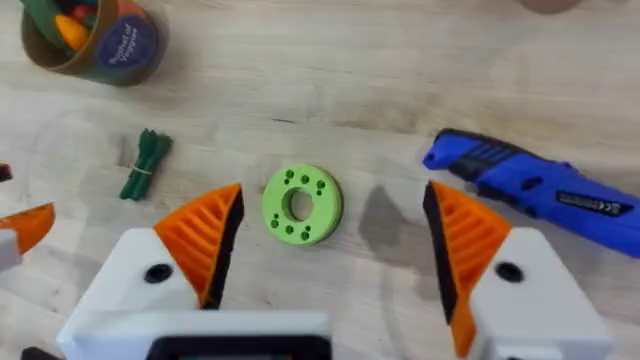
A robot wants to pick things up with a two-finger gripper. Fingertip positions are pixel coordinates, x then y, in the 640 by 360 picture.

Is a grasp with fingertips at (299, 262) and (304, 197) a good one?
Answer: Yes

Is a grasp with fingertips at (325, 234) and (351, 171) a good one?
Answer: No

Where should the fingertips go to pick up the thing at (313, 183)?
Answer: [[304, 202], [306, 156]]

